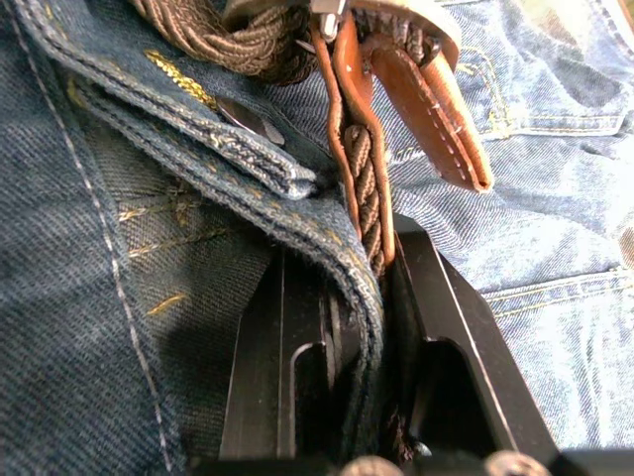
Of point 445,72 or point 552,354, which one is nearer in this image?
point 445,72

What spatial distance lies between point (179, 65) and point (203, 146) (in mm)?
29

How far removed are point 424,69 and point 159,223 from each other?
0.063 meters

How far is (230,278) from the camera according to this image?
0.295ft

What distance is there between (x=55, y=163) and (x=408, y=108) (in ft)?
0.236

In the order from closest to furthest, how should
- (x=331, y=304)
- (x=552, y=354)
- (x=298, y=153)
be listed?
(x=331, y=304) < (x=298, y=153) < (x=552, y=354)

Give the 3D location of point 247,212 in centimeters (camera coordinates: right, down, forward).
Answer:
(-1.2, -0.4, 7.0)

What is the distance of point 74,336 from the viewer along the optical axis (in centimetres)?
7.1

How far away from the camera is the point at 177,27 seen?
0.084 meters

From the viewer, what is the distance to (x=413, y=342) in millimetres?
60

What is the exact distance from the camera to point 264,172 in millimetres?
69

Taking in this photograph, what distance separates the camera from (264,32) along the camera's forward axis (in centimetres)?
8.5

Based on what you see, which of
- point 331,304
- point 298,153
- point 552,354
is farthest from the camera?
point 552,354

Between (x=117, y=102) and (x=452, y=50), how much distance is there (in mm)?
65

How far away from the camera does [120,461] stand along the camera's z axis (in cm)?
6.9

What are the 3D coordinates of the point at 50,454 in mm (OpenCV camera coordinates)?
(-44, 37, 64)

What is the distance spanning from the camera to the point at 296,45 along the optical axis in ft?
0.297

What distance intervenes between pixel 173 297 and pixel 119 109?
0.039m

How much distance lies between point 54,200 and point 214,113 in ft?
0.116

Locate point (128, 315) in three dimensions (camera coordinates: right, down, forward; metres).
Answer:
(-0.037, 0.016, 0.076)

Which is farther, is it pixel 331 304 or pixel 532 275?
pixel 532 275

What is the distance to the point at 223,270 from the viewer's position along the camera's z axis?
3.55 inches
